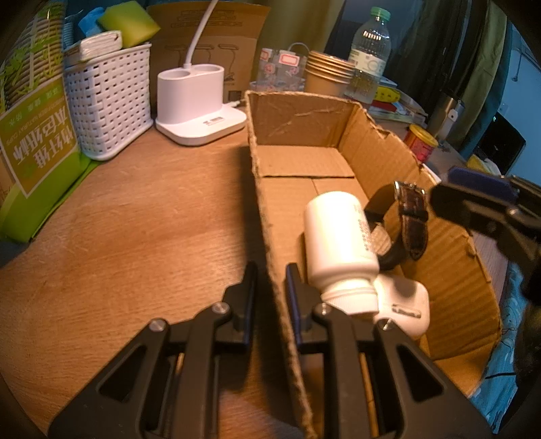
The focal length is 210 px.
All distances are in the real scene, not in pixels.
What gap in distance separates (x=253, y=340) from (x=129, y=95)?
25.4 cm

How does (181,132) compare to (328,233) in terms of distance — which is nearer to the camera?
(328,233)

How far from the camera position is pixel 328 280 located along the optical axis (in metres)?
0.100

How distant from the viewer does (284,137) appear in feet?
0.710

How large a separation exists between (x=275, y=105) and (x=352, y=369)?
21.2cm

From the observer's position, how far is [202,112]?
0.224 metres

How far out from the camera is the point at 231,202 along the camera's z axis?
164 mm

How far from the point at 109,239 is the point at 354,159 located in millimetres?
243

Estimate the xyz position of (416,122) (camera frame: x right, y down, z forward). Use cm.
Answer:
(46.2, -29.9, 47.1)

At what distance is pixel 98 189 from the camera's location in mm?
146

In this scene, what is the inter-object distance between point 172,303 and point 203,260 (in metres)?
0.036

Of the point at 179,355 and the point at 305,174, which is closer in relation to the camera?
the point at 179,355

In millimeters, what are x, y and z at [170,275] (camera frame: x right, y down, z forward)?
(-63, 36, 118)

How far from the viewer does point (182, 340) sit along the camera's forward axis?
0.206 ft

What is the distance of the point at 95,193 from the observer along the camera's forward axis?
14.2 centimetres

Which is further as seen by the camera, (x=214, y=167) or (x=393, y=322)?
(x=214, y=167)

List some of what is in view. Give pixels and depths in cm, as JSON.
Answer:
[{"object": "open cardboard box", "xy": [301, 115], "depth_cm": 19.8}, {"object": "white basket", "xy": [108, 101], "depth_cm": 13.1}, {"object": "brown leather strap", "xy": [409, 220], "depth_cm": 9.5}, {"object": "white pill bottle", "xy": [338, 236], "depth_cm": 10.7}]

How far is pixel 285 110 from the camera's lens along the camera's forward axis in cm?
19.2
